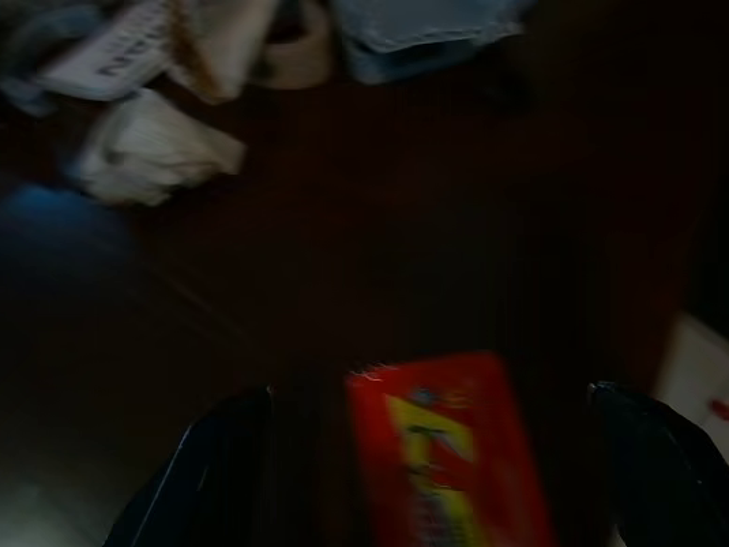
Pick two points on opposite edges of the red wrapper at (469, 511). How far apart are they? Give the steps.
Physical size ≈ 3.2 cm
Edge pixels: (374, 530), (543, 498)
Size in the image = √((543 − 374)² + (530 − 498)²) = 172 px
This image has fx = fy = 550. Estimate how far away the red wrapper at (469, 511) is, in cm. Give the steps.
Depth = focal length × physical size / size in the image = 550 × 3.2 / 172 = 10.2 cm
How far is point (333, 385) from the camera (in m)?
0.13
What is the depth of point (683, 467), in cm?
7.8
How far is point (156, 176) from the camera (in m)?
0.16
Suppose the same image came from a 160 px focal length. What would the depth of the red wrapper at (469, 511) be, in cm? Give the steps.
Depth = focal length × physical size / size in the image = 160 × 3.2 / 172 = 3.0 cm
